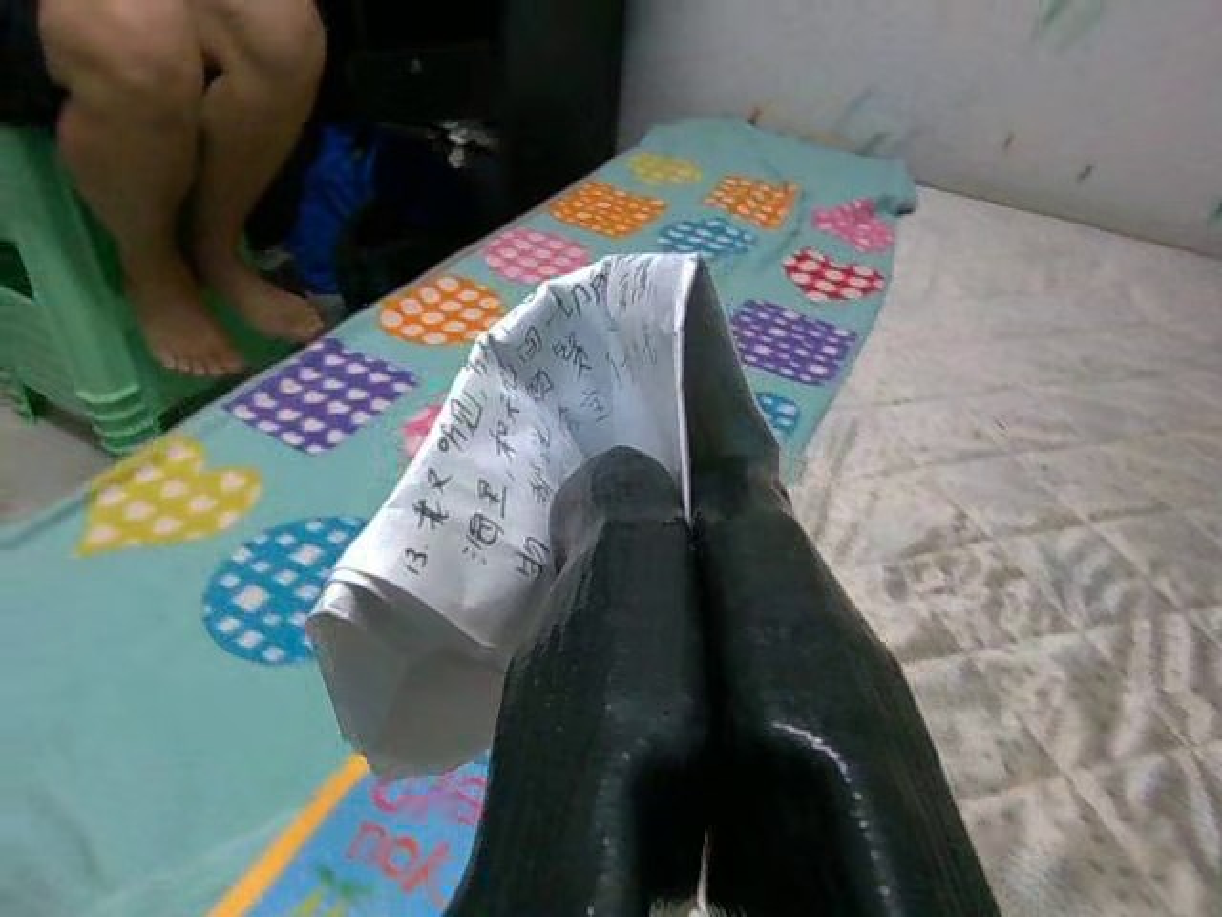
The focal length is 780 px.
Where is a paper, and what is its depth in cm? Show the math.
Pixel: (516, 497)
Edges: (341, 724), (694, 277)
Apparent size = sqrt((694 - 341)**2 + (724 - 277)**2) = 570 px
Actual size ~ 7.1 cm
Depth = focal length * actual size / apparent size = 780 * 7.1 / 570 = 9.7 cm
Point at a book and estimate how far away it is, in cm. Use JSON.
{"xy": [411, 820], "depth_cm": 42.3}
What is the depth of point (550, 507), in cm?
10.6
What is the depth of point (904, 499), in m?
0.668
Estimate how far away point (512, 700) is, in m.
0.069
